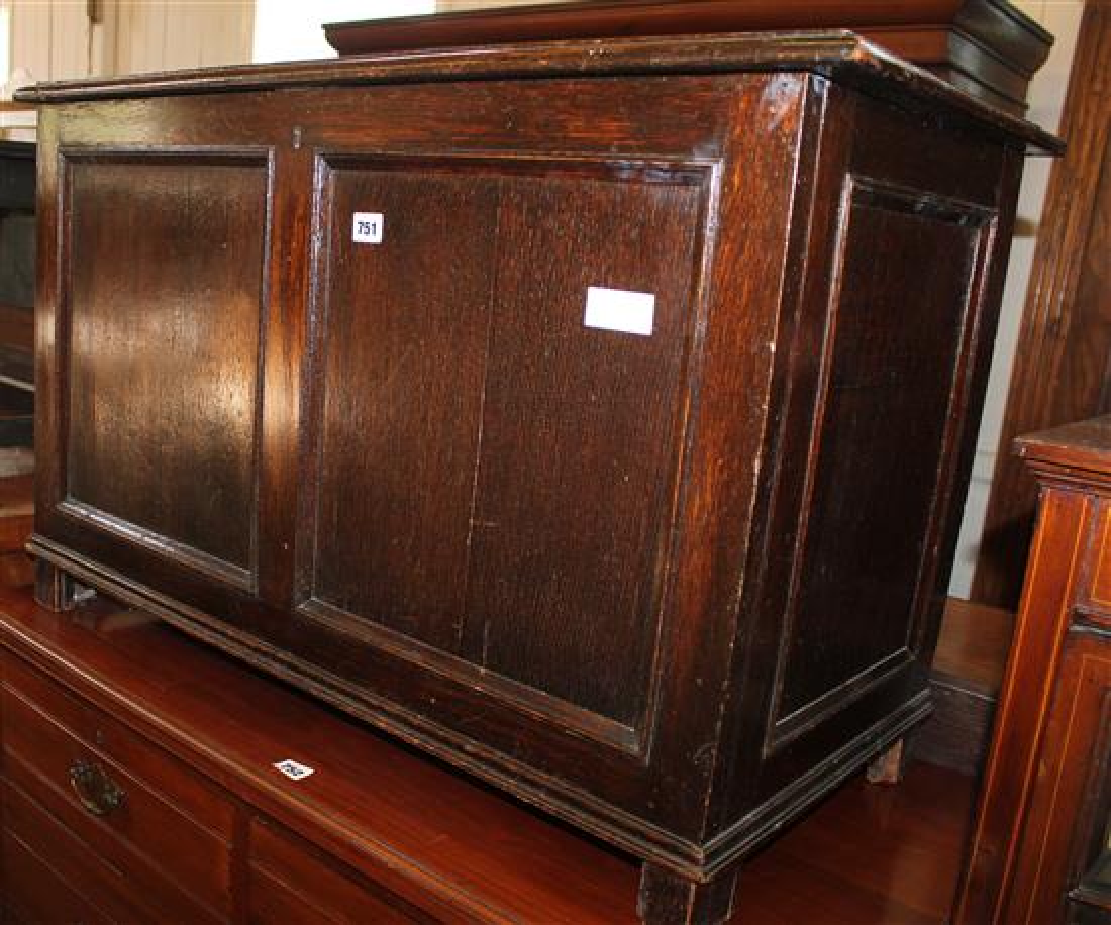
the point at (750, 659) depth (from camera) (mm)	1413
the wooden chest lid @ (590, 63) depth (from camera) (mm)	1389
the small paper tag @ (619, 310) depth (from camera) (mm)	1428
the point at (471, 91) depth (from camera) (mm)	1491
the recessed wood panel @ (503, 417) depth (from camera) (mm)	1525
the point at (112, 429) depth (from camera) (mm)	1937
